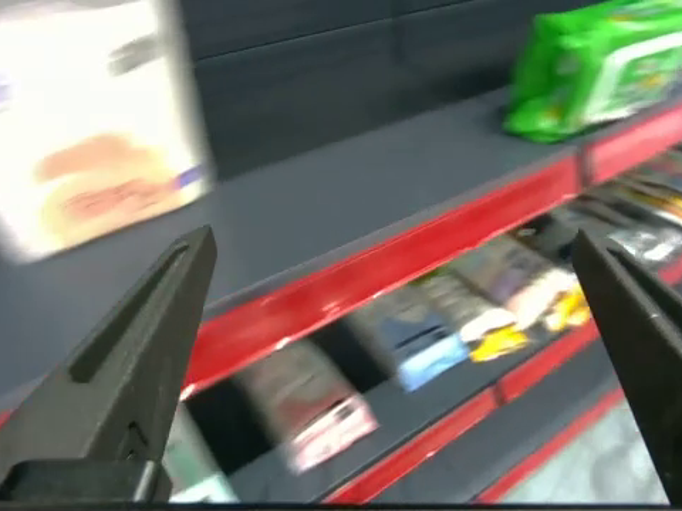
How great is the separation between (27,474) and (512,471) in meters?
1.11

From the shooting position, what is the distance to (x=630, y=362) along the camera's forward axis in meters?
0.10

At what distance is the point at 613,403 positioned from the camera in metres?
1.12

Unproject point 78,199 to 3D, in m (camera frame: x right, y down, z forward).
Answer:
(-0.194, -0.041, 0.354)

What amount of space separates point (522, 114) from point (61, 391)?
44.0cm

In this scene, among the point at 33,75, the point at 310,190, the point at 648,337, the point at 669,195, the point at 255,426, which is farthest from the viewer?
the point at 669,195

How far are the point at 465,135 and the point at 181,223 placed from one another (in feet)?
0.91

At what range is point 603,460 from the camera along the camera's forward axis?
1117 mm

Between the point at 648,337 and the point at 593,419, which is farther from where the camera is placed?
the point at 593,419

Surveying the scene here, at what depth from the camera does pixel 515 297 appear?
0.79 metres

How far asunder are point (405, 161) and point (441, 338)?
38.7 cm

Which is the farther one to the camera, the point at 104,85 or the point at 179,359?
the point at 104,85

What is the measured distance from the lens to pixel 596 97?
39.9cm

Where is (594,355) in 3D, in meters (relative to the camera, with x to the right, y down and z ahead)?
(0.650, 0.258, 1.172)

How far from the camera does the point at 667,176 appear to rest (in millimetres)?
1066

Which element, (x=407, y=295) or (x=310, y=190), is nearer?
(x=310, y=190)

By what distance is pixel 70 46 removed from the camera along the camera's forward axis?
296 millimetres

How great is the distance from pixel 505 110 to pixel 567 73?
0.10 meters

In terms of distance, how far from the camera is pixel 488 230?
0.39m

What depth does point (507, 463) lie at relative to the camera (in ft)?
3.29

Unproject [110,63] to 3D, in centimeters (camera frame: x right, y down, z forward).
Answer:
(-15.0, -12.5, 31.2)

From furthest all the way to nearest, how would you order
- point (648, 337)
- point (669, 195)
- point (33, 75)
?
point (669, 195) > point (33, 75) > point (648, 337)

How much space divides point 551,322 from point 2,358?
756mm
